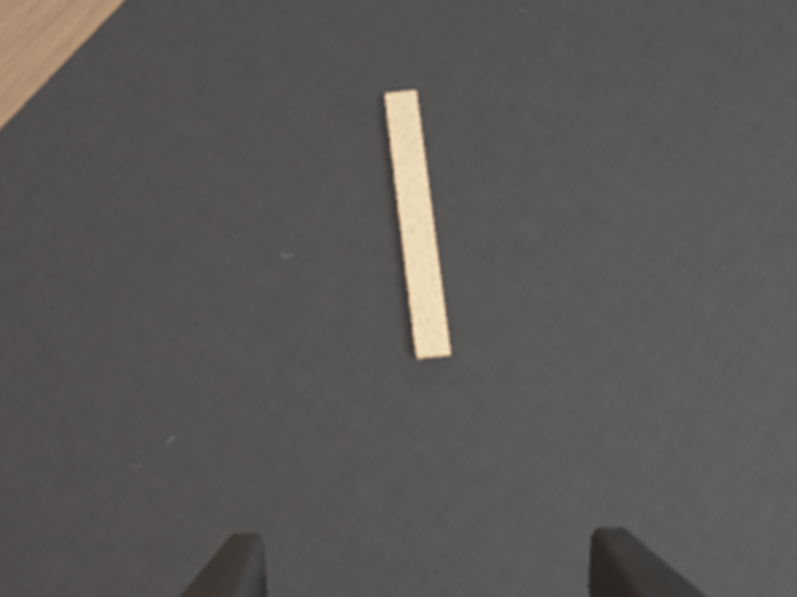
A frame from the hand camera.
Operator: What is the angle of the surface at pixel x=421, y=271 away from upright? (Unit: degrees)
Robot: about 90 degrees
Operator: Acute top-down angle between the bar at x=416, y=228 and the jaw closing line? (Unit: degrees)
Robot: about 85 degrees
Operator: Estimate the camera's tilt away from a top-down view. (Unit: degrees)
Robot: about 17 degrees
